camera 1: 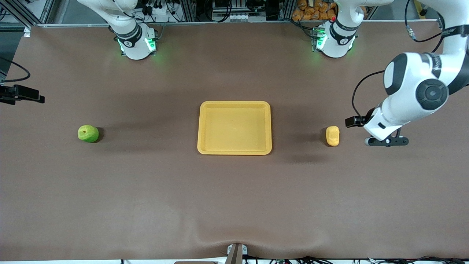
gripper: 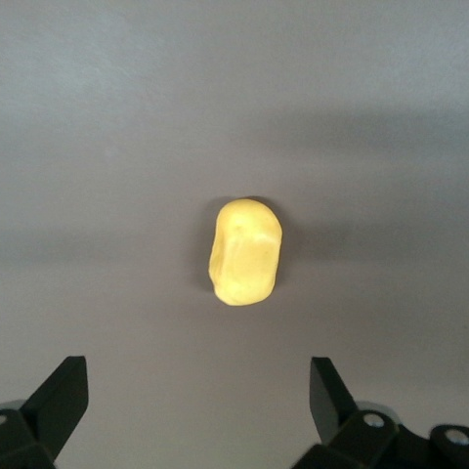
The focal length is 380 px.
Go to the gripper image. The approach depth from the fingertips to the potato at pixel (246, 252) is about 14 cm.
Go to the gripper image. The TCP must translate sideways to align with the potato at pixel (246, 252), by 3 cm to the right.
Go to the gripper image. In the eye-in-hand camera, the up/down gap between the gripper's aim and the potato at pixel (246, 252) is 4 cm up.
